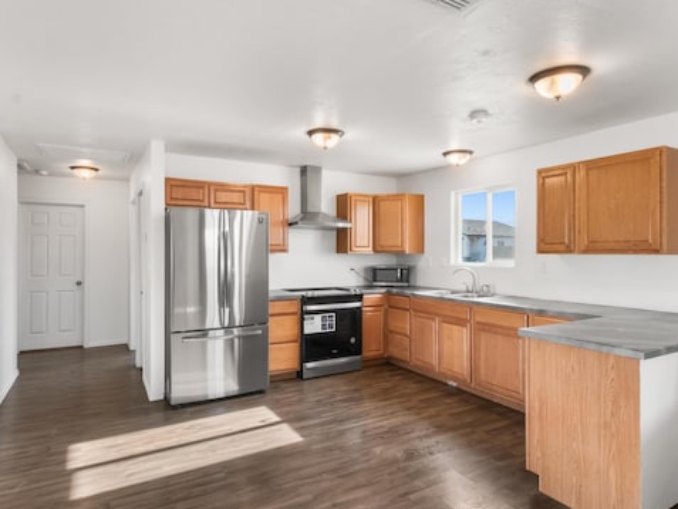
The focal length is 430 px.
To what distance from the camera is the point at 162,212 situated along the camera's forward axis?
4.07 meters

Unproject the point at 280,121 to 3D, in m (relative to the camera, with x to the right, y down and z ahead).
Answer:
(-0.47, -1.07, 3.47)

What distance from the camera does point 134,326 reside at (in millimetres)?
5668

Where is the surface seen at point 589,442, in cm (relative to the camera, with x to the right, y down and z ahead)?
(128, 96, 224)

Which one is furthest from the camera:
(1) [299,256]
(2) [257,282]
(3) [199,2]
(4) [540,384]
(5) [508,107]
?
(1) [299,256]

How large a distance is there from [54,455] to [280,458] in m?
1.53

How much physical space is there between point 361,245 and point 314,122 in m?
2.27

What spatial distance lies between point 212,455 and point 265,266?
6.02ft

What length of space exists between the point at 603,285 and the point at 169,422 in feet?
12.5

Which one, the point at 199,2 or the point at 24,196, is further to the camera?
the point at 24,196

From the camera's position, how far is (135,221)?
5.42 meters

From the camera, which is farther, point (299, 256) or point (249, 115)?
point (299, 256)

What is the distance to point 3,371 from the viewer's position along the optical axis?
13.3 ft

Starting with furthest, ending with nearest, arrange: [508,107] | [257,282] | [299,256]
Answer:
[299,256] > [257,282] > [508,107]

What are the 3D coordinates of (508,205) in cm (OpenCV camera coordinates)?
(183, -53, 473)

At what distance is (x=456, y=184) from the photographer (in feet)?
17.3

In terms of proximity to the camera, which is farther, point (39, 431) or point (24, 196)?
point (24, 196)

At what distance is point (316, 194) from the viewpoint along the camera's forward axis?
522 centimetres

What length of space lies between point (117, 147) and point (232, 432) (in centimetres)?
299

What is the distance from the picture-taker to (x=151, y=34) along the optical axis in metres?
2.06

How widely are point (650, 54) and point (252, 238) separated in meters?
3.23

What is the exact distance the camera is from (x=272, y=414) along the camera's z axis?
366cm

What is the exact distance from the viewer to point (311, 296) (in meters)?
4.68
